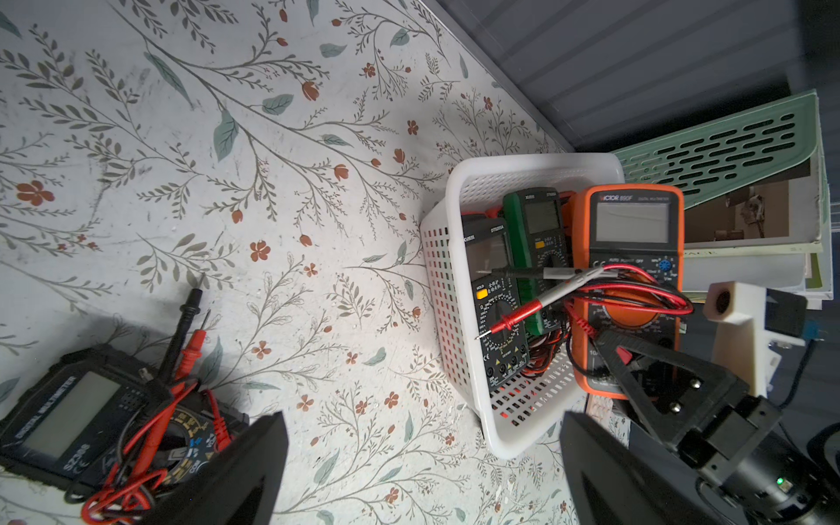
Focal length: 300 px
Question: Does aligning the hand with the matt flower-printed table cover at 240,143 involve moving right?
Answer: no

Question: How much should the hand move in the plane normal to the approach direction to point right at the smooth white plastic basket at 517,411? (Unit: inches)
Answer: 4.0 right / 6.9 down

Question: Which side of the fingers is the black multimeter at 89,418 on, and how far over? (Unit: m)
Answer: 0.200 left

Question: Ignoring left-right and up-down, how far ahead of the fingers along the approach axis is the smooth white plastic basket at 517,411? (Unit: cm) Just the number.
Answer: 14.3

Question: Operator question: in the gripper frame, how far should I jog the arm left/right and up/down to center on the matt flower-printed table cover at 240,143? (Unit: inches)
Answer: 5.9 left / 2.4 up

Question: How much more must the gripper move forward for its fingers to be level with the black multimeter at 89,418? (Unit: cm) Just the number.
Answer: 5.6

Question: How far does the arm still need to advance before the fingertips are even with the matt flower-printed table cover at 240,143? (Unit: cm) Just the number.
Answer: 20.0

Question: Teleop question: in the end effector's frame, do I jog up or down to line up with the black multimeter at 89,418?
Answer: down

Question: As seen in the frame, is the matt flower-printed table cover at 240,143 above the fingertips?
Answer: yes

